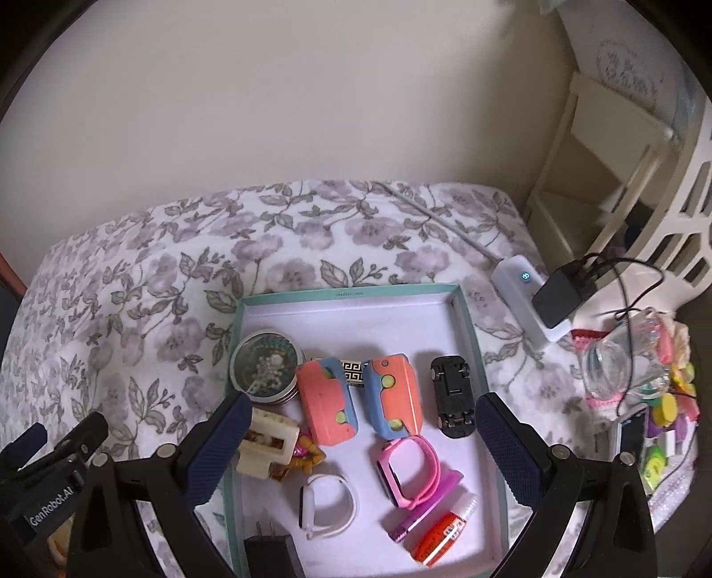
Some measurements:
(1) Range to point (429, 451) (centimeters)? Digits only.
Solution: 20.4
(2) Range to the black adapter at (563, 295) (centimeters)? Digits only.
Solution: 21.2
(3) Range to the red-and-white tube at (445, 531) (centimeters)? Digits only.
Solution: 16.1
